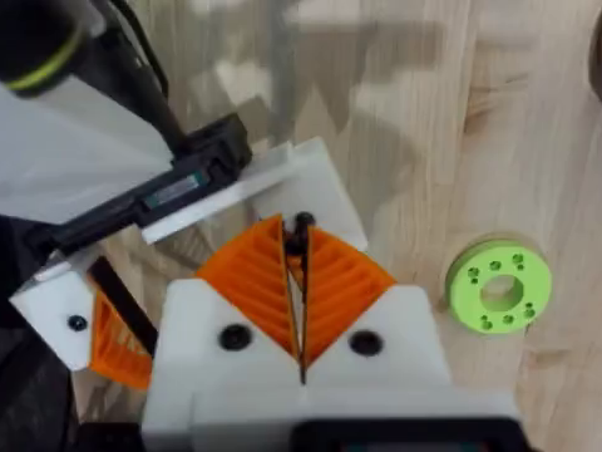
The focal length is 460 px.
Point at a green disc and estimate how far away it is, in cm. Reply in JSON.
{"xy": [497, 276], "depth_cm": 41.7}
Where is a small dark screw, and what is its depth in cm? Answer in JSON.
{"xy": [235, 334], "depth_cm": 14.0}
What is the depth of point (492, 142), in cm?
37.7
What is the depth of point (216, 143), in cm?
18.6
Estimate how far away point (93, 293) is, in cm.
23.0
